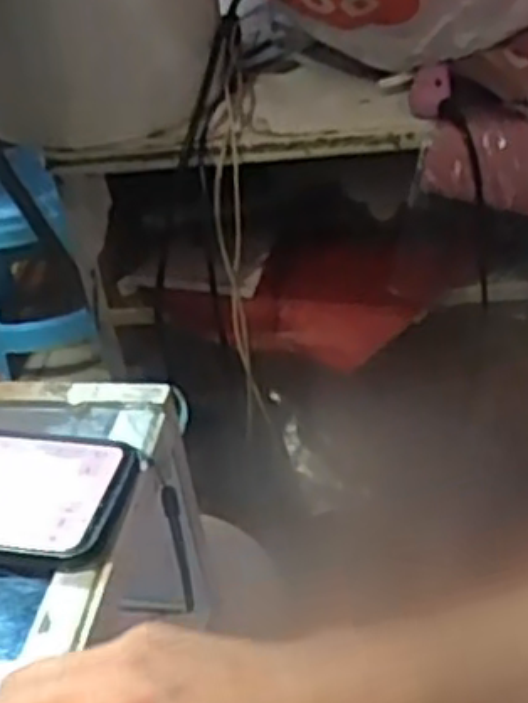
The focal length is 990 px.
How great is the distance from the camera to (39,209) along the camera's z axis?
1731 mm

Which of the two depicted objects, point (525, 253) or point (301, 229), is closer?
point (525, 253)

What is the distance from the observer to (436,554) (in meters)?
1.012

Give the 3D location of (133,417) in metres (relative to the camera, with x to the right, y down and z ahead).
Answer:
(-0.068, 0.035, 0.518)

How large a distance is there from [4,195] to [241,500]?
924 millimetres

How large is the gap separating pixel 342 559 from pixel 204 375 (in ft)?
0.772

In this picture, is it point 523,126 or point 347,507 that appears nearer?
point 523,126

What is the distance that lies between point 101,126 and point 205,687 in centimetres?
79.4

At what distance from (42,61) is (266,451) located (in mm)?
412

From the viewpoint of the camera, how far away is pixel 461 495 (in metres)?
1.009

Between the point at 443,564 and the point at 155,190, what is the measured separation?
0.473 meters

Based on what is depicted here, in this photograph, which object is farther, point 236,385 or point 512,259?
point 236,385

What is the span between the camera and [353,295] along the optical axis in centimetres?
90.7

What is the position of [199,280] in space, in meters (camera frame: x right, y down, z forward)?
(-0.060, -0.065, 0.936)

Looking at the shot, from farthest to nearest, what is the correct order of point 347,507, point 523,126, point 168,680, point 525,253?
1. point 347,507
2. point 525,253
3. point 523,126
4. point 168,680

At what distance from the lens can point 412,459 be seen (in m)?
0.997

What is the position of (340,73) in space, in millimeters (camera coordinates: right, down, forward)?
(72, -258, 960)

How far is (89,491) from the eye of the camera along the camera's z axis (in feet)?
1.512

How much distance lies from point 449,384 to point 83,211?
1.259 ft

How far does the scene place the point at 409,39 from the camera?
84.6 centimetres

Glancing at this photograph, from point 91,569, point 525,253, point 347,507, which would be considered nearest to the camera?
point 91,569

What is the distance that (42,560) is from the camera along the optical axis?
0.434 metres

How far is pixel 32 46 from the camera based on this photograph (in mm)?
905
